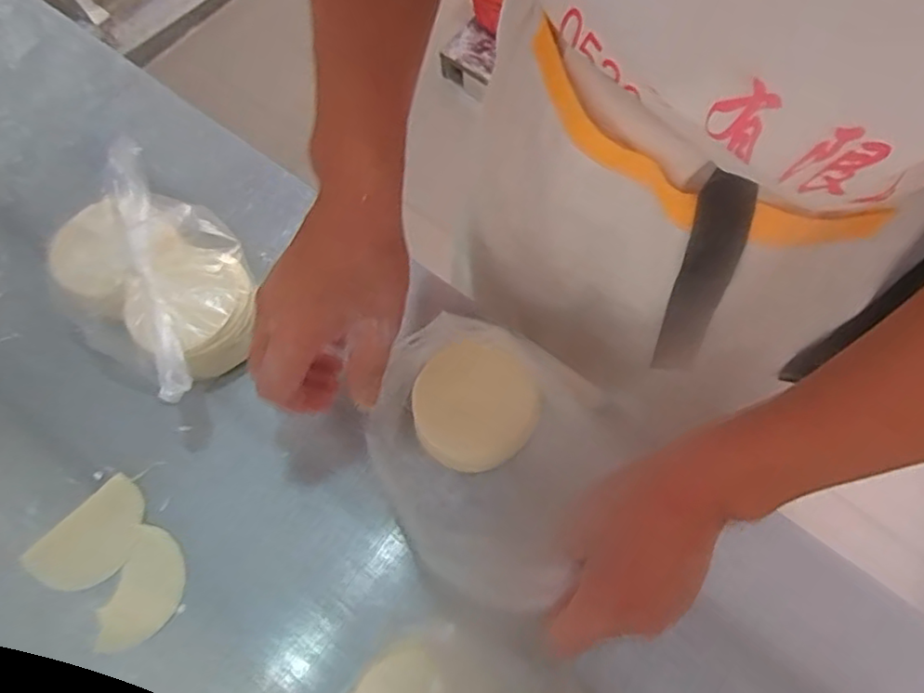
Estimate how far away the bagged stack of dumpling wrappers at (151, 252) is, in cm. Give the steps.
Edge pixels: (79, 211), (244, 361)
Actual size ≈ 17.6 cm
Size in the image = sqrt((244 - 79)^2 + (361 - 211)^2) = 223 px
Focal length ≈ 620 px
Depth = focal length * actual size / size in the image = 620 * 17.6 / 223 = 48.9 cm
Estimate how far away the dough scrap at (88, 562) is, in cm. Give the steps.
Edge pixels: (66, 515), (163, 627)
Actual size ≈ 10.5 cm
Size in the image = sqrt((163 - 66)^2 + (627 - 515)^2) = 148 px
Depth = focal length * actual size / size in the image = 620 * 10.5 / 148 = 44.0 cm
